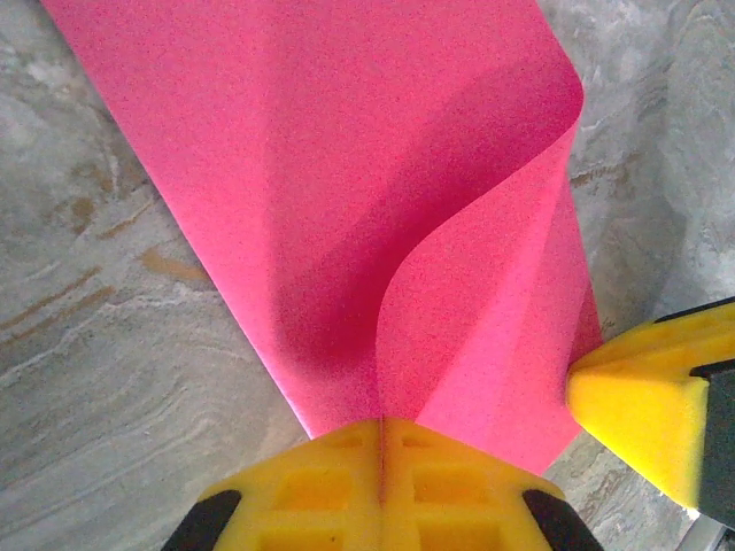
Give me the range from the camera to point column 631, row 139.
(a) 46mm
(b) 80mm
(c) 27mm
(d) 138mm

d

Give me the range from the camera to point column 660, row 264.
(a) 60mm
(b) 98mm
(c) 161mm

c

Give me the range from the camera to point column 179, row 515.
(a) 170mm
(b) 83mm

b

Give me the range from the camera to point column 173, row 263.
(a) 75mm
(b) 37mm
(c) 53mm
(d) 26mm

a

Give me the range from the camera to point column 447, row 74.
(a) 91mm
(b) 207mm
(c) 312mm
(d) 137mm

a

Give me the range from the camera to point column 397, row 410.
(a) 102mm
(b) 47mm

a

